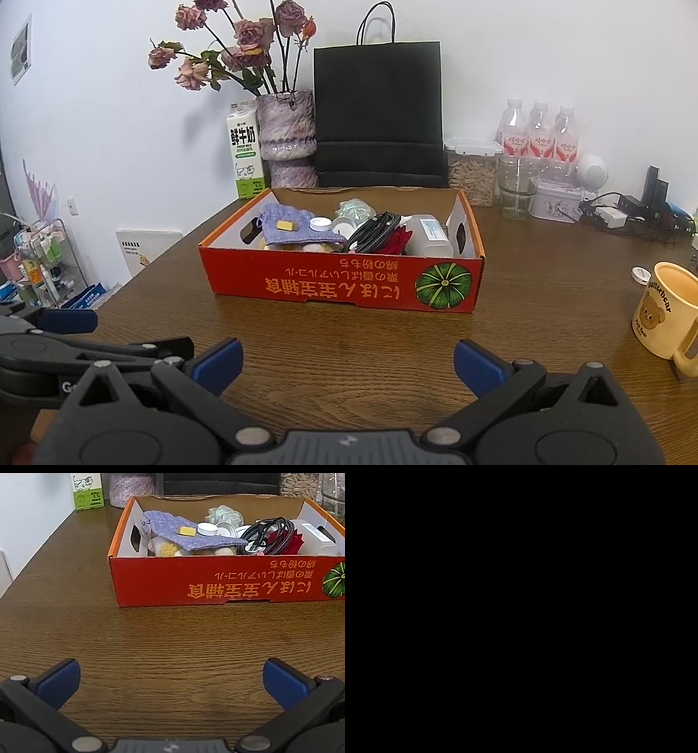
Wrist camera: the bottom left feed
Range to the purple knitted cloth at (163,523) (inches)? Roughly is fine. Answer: It's 16 in away.
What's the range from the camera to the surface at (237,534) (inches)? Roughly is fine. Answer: Depth: 17 in.
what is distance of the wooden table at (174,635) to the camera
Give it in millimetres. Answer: Its depth is about 319 mm.
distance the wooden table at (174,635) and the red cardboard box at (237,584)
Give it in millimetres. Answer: It's about 94 mm.
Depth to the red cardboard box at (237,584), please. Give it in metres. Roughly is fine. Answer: It's 0.33 m away.
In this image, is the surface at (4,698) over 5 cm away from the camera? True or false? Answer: true
